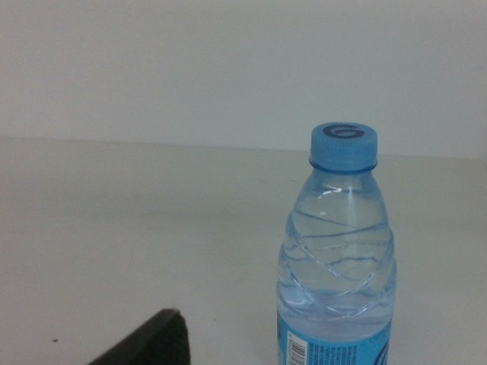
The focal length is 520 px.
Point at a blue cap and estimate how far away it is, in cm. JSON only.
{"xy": [342, 140], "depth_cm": 23.1}
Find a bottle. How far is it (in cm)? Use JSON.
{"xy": [337, 266], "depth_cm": 24.3}
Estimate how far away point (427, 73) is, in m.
0.603
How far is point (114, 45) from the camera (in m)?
0.593
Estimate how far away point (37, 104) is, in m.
0.630
